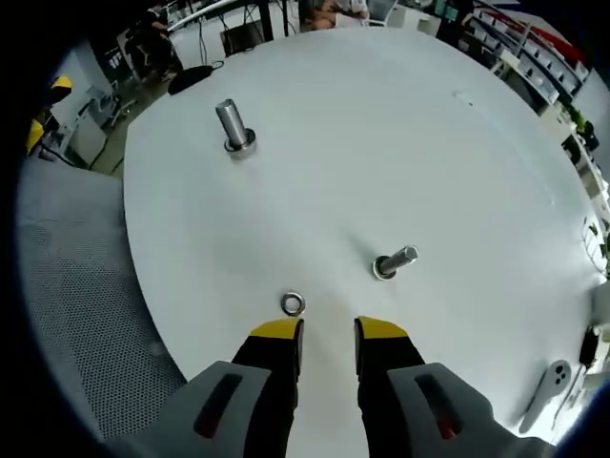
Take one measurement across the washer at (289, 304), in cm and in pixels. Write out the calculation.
True span: about 1.9 cm
Endpoints: (280, 304), (305, 304)
Span in the image = 305 - 280 = 25 px
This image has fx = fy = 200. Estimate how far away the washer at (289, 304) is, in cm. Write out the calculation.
Depth = focal length * true span / span in the image = 200 * 1.9 / 25 = 15.2 cm
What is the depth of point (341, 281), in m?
0.15
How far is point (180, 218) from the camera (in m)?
0.17
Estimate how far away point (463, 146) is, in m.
0.21
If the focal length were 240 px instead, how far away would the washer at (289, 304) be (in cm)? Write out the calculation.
Depth = focal length * true span / span in the image = 240 * 1.9 / 25 = 18.2 cm
